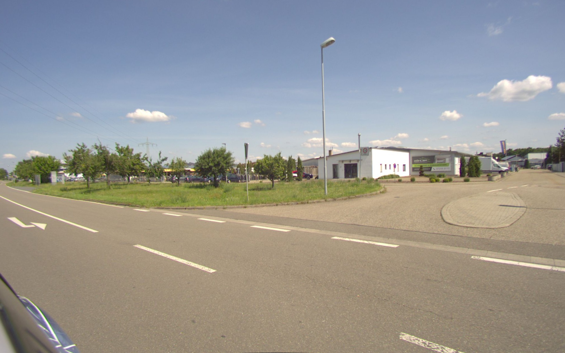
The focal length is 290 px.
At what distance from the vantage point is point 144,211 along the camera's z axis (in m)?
14.9

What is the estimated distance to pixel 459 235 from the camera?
7.27 meters

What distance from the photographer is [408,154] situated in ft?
188

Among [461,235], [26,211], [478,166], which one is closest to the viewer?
[461,235]

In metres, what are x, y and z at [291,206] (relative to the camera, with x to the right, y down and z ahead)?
(0.64, 1.44, 13.91)

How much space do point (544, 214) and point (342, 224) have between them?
652 centimetres

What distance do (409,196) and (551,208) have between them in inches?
236

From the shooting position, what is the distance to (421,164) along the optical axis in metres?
56.0

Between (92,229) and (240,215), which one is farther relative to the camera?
(240,215)

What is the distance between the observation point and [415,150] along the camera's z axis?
5655cm

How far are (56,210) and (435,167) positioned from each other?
185 ft

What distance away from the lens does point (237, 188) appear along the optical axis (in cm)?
2927

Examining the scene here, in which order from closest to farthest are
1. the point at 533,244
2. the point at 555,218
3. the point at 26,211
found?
the point at 533,244
the point at 555,218
the point at 26,211

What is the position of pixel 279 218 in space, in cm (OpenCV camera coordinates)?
(6, 150, 1065)

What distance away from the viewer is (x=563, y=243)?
20.0 feet

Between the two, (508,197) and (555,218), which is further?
(508,197)

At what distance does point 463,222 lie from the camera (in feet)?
28.3

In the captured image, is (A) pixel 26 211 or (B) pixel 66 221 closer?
(B) pixel 66 221

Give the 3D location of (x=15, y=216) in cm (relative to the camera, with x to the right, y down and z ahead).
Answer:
(-1160, 177, 1296)

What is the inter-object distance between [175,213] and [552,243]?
13.2 meters

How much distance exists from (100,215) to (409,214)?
42.8ft

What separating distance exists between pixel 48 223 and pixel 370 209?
1222 centimetres

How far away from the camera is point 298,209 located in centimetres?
1287
